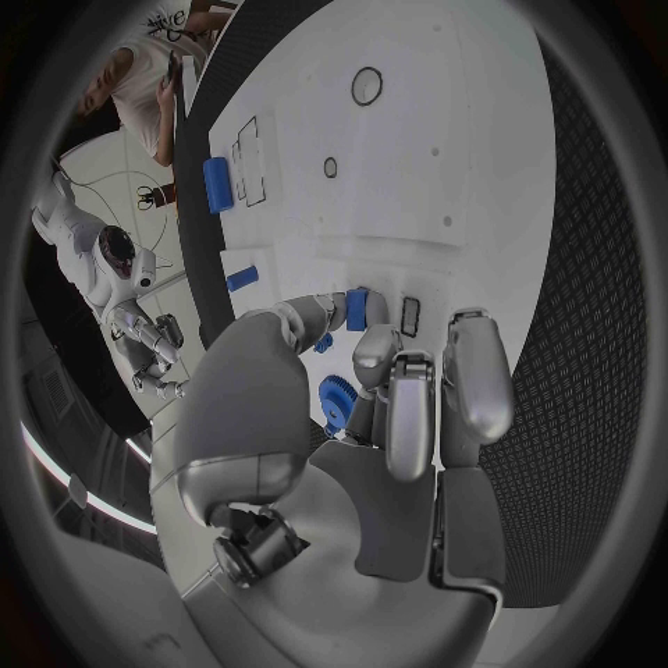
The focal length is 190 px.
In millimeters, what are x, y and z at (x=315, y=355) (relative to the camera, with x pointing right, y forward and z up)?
(-26, 223, -19)

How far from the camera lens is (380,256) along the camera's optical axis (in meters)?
0.126

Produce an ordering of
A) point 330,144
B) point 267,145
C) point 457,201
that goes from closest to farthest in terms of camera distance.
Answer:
point 457,201 < point 330,144 < point 267,145

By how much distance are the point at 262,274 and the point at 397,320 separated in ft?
0.529

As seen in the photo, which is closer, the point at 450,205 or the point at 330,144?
the point at 450,205

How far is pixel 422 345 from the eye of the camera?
0.403ft

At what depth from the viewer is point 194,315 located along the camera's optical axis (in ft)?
4.760

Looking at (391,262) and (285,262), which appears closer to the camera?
(391,262)

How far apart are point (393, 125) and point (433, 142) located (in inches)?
0.97

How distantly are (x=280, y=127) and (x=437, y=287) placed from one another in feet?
0.563

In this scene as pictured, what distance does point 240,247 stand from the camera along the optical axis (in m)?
0.248

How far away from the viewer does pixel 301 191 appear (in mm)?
145

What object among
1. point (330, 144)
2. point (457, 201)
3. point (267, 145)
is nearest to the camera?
point (457, 201)

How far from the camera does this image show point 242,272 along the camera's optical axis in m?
0.201

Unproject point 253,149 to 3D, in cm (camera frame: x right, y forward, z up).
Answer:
(-8.0, 13.9, 14.3)

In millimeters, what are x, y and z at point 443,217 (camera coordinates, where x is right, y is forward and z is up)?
(57, 86, 51)

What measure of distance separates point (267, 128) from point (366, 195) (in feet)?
0.375

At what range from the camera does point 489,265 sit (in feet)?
0.275

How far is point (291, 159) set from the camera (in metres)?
0.137

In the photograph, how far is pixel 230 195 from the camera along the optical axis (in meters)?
0.206

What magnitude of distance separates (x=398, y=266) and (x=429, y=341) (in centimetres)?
4.5

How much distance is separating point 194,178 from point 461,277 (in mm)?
559

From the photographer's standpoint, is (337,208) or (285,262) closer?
(337,208)
